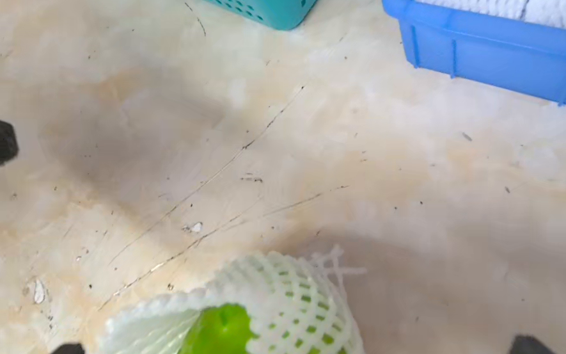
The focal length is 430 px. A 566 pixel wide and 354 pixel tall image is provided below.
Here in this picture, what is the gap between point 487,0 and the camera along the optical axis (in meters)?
0.216

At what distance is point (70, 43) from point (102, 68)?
0.059m

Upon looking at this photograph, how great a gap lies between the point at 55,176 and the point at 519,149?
1.051ft

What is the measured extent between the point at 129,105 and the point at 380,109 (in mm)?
196

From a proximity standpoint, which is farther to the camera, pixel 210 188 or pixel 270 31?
pixel 270 31

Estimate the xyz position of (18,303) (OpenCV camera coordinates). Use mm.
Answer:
(-179, 78, 302)

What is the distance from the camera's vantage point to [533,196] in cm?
21.9

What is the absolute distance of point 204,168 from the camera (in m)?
0.291

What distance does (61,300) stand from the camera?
292mm

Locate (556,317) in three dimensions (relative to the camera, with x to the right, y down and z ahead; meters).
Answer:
(0.123, 0.058, 0.200)

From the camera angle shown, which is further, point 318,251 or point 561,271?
point 318,251

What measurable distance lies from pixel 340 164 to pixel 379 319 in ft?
0.273

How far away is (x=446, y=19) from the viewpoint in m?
0.202

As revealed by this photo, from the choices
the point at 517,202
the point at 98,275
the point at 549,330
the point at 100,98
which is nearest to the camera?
the point at 549,330

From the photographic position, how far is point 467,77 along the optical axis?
0.251 m

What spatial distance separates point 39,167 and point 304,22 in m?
0.234

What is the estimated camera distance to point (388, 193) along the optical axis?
0.800ft

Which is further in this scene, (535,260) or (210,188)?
(210,188)

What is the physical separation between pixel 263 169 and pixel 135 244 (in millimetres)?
97

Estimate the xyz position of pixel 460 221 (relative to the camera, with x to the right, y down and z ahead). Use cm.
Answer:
(9.3, 2.0, 22.7)

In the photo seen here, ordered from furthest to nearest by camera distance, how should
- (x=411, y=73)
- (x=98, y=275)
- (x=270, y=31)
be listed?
(x=270, y=31)
(x=98, y=275)
(x=411, y=73)

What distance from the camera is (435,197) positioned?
0.235 m

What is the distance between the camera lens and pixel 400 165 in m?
0.248
